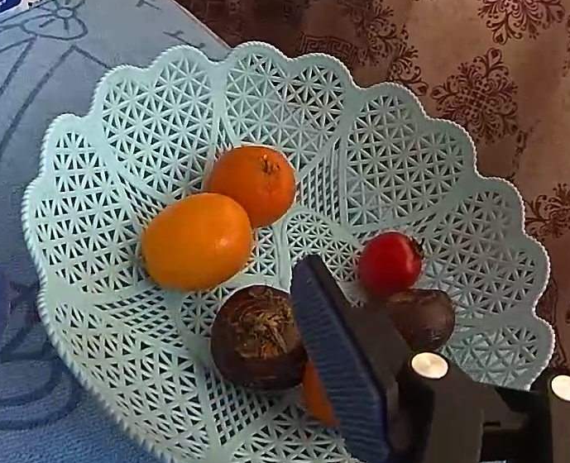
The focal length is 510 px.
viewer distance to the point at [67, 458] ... 15 centimeters.
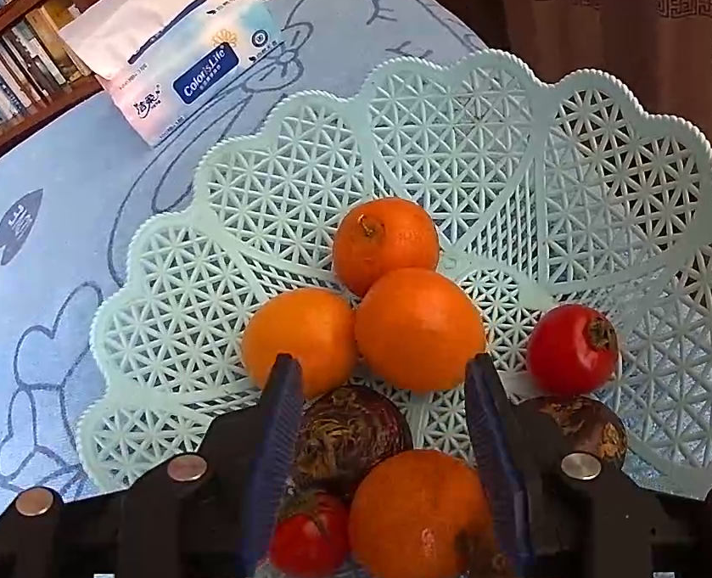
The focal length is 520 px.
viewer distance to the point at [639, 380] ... 14 centimeters.
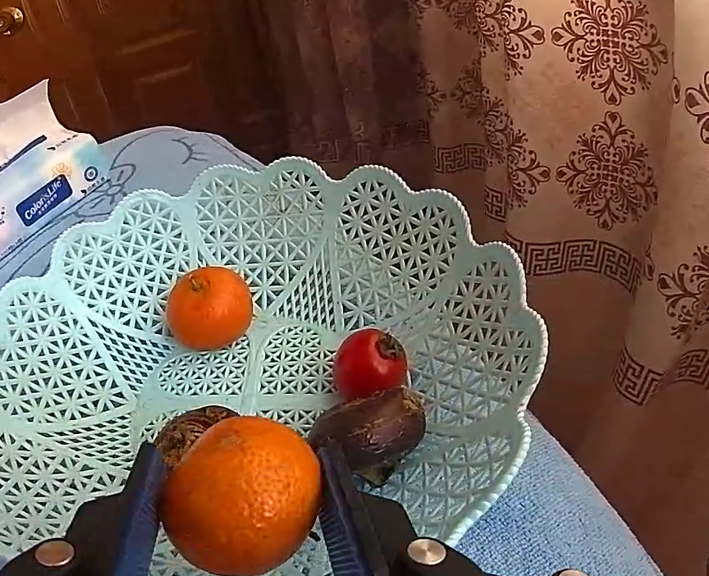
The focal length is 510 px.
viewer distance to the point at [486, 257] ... 19 centimeters.
